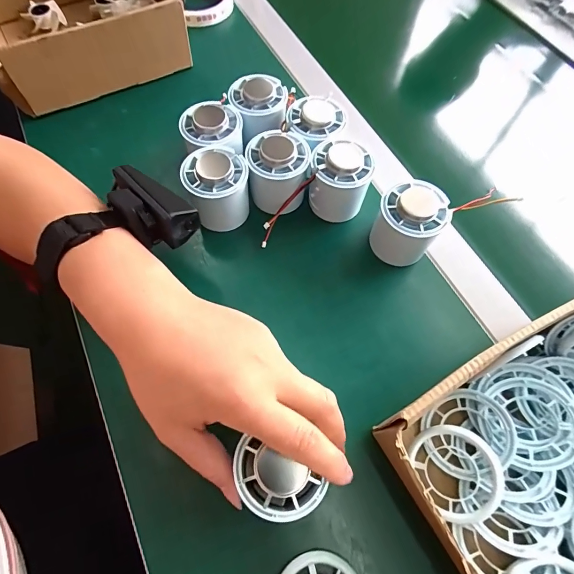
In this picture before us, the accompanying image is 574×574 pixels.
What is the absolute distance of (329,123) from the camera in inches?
12.64

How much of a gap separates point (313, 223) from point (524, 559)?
283 millimetres

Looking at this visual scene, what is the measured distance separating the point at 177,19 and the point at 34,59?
16.4cm

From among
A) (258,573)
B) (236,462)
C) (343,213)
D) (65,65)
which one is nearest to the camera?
(236,462)

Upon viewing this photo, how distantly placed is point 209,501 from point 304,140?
29.7cm

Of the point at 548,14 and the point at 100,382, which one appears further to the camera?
the point at 548,14

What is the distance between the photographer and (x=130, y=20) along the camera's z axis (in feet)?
1.143

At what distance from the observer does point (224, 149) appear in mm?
306

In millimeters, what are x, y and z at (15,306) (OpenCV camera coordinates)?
(-605, 42, 794)

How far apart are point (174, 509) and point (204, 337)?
137mm

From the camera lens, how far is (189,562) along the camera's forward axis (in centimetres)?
23.1

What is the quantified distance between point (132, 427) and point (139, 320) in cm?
10.3

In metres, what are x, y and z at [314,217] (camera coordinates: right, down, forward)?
(0.026, -0.067, 0.344)

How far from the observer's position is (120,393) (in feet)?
0.841

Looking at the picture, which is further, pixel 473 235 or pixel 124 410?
pixel 473 235

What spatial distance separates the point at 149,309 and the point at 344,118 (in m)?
0.242

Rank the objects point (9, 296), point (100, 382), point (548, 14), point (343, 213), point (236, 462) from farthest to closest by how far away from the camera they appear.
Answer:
1. point (9, 296)
2. point (548, 14)
3. point (343, 213)
4. point (100, 382)
5. point (236, 462)

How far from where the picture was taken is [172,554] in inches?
9.15

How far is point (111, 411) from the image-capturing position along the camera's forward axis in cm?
25.4

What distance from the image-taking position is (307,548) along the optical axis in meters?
0.229

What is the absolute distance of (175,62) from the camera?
1.364 feet

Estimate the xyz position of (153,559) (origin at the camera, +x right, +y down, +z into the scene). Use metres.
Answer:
(-0.087, 0.176, 0.229)

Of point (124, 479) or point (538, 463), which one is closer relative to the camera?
point (538, 463)
